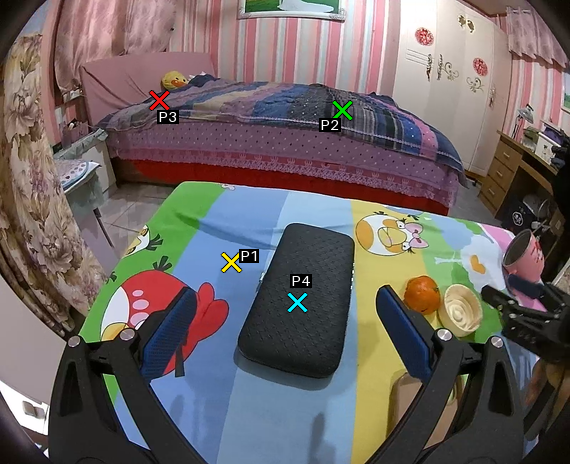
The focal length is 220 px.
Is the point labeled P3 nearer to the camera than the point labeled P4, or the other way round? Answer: point labeled P4
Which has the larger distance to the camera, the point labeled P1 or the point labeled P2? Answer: point labeled P2
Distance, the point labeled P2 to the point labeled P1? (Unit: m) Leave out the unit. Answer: 0.883
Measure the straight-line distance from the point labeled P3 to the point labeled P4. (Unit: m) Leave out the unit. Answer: 1.657
